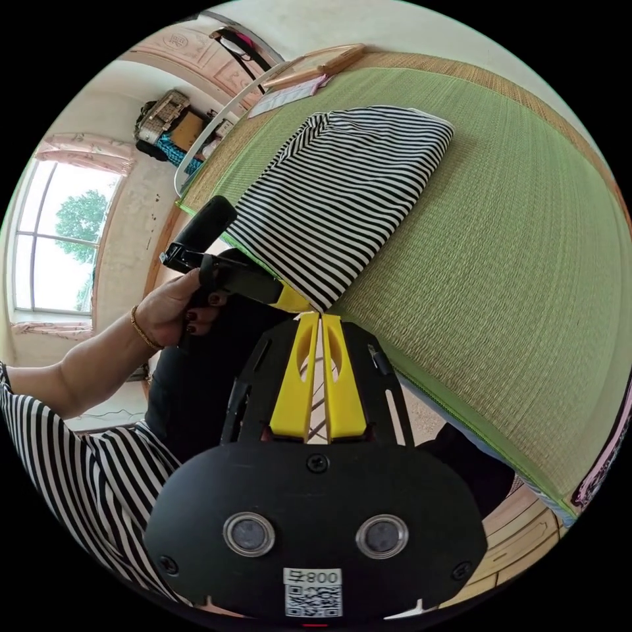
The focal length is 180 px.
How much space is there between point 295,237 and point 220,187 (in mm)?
462

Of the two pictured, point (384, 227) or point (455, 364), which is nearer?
point (455, 364)

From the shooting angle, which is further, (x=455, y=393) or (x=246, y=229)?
(x=246, y=229)

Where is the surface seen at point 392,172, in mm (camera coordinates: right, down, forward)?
(125, -255, 241)

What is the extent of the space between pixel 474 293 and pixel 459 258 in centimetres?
5.5

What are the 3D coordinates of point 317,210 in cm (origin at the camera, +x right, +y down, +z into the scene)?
(-0.5, -19.4, 29.3)

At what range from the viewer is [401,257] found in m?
0.249

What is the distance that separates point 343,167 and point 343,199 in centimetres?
8.9

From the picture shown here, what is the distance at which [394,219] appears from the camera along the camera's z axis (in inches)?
9.62

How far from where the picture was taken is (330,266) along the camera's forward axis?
28.1 centimetres

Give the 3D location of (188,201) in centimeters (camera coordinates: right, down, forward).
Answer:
(-59.6, -54.2, 59.9)

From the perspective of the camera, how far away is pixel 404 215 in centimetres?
24.3

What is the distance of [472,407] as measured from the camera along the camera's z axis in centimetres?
17.8

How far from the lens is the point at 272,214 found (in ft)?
1.083

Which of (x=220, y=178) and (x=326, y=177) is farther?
(x=220, y=178)

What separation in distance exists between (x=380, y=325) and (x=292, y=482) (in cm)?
23.6

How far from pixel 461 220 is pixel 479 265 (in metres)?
0.077

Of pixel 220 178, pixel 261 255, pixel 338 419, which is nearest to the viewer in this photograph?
pixel 338 419

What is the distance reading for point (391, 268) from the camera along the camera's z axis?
0.254 metres

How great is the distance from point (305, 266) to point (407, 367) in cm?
21.9

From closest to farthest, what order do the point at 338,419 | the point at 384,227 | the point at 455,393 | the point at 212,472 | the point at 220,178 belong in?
1. the point at 212,472
2. the point at 338,419
3. the point at 455,393
4. the point at 384,227
5. the point at 220,178

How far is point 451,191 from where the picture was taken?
214 mm

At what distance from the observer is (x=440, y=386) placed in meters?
0.205
